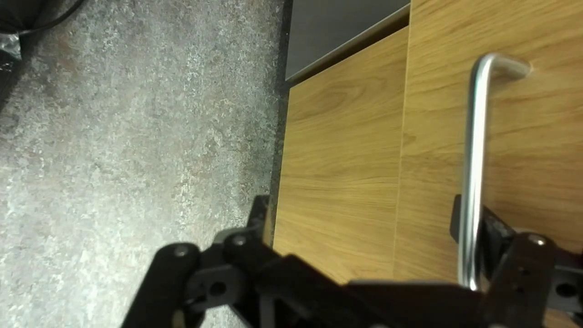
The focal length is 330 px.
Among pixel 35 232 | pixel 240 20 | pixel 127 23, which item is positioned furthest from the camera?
pixel 240 20

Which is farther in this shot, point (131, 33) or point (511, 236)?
point (131, 33)

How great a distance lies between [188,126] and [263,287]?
78.5 centimetres

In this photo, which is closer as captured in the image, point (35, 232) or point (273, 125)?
point (35, 232)

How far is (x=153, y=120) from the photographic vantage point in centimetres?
79.3

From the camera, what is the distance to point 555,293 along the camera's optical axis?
11.3 cm

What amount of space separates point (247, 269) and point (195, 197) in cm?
76.6

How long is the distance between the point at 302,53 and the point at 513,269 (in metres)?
0.72

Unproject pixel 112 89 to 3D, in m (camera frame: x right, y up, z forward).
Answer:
(-0.408, 0.169, 0.759)

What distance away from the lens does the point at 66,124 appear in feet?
2.37

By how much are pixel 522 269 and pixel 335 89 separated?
0.57 metres

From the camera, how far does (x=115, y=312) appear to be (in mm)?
754

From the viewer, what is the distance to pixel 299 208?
0.72m

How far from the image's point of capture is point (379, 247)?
0.47 m

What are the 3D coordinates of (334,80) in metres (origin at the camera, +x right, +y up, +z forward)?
(0.080, 0.163, 0.649)

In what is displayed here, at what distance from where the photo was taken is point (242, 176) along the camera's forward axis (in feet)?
2.89

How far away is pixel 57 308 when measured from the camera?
709mm

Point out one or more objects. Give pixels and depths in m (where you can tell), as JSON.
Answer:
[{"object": "floor", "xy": [159, 136], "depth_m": 0.798}, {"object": "handle", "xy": [474, 168]}]
